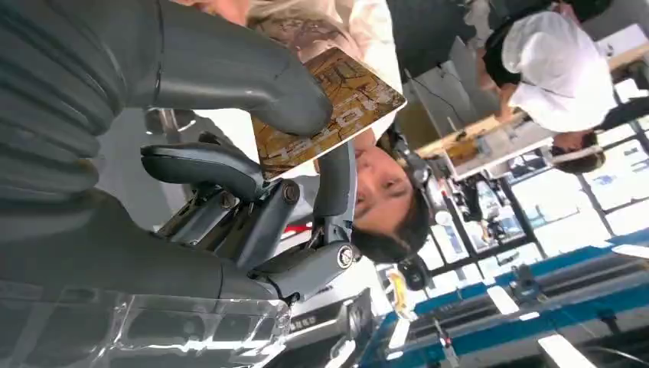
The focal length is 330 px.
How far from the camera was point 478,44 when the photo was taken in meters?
2.173

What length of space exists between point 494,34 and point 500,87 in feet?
1.019

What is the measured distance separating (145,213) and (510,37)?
1.946 m

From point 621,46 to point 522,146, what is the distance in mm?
832

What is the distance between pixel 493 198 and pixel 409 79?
77.90 inches

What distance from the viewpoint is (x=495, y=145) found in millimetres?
2628

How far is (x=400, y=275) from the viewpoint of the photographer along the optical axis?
6.196 ft

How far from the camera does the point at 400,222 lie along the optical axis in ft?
2.053

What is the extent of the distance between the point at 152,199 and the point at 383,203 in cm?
113.1

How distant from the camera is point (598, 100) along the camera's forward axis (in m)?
1.565

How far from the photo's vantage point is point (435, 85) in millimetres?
2750

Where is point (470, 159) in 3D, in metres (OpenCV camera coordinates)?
(1.188, -0.220, 2.704)

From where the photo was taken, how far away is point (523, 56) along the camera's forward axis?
5.449 feet

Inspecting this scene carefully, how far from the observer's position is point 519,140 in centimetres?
255.2

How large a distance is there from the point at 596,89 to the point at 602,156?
0.325 m

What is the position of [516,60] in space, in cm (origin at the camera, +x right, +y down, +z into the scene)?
(98.8, -65.5, 169.8)

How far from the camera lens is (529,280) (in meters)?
3.764

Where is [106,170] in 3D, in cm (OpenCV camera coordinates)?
(-85.6, -6.3, 128.4)
